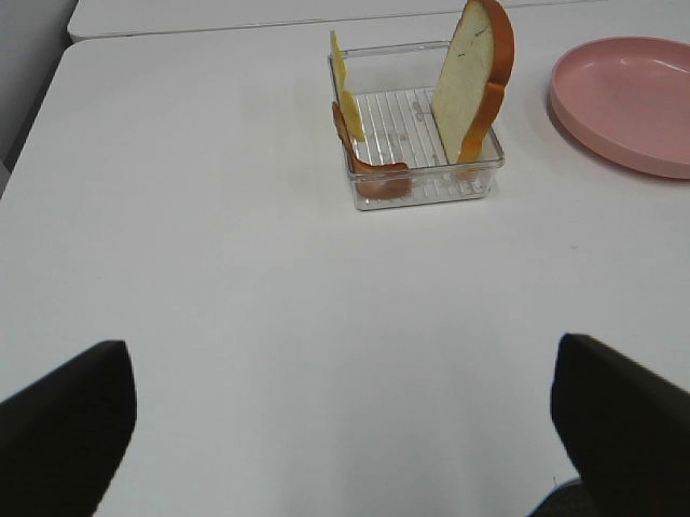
how far the spot at pixel (41, 477) from the spot at pixel (292, 151)
Give it in centimeters. Answer: approximately 46.6 centimeters
please estimate depth for the spot at pixel (353, 382)
Give it in centimeters. Answer: approximately 37.5 centimeters
Determine whether the spot at pixel (394, 97) is located at a distance greater than 130 centimeters from the camera. Answer: no
Which one is closer to the lens, the spot at pixel (41, 477) or the spot at pixel (482, 120), in this image? Answer: the spot at pixel (41, 477)
